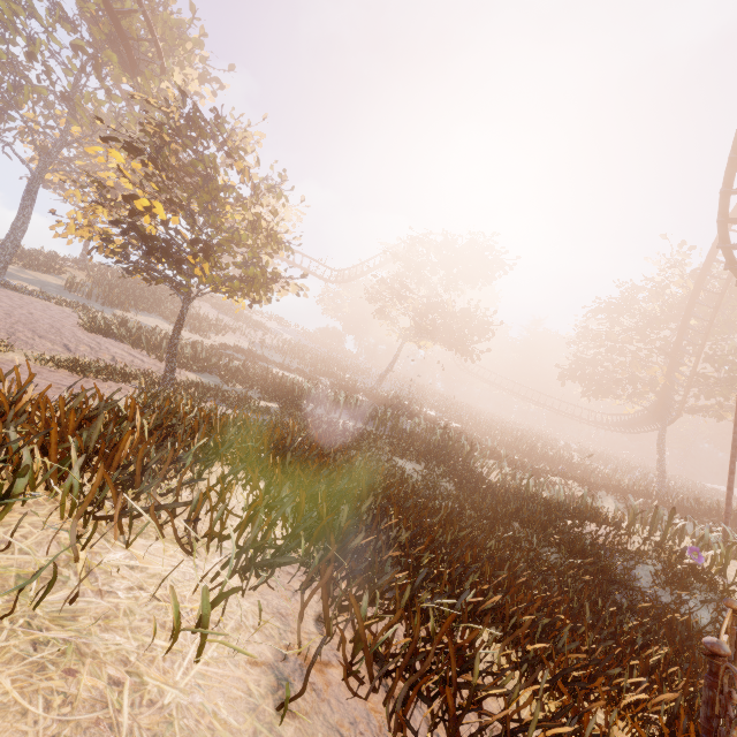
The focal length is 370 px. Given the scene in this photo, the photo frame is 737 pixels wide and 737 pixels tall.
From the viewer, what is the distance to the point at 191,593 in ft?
5.86

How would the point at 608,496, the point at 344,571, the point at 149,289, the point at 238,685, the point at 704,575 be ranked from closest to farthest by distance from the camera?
the point at 238,685
the point at 344,571
the point at 704,575
the point at 608,496
the point at 149,289

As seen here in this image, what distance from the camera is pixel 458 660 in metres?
2.20

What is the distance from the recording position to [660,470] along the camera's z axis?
1195 inches

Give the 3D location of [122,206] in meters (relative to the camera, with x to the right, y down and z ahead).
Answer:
(-6.24, -4.11, 9.36)

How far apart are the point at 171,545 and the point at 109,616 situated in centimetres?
60

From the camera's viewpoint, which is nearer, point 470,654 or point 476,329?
point 470,654

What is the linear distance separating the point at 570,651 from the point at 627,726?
99 centimetres

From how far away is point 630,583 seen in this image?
22.0 ft

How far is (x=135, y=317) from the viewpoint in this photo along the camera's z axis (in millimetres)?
25594

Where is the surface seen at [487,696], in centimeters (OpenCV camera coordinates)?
(65, 180, 202)

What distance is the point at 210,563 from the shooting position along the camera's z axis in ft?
6.77

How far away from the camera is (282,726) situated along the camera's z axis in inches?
55.6

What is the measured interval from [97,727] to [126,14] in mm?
26904

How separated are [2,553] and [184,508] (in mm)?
1054

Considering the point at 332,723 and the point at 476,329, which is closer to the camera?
the point at 332,723

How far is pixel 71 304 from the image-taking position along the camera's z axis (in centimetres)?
1958

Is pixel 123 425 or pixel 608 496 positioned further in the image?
pixel 608 496

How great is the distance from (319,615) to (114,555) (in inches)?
42.5

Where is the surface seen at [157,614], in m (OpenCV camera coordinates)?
(-0.91, 1.05, 1.58)

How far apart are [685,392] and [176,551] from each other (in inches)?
1379

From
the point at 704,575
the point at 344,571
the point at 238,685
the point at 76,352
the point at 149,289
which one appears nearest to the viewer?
the point at 238,685

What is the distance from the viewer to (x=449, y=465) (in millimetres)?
11172
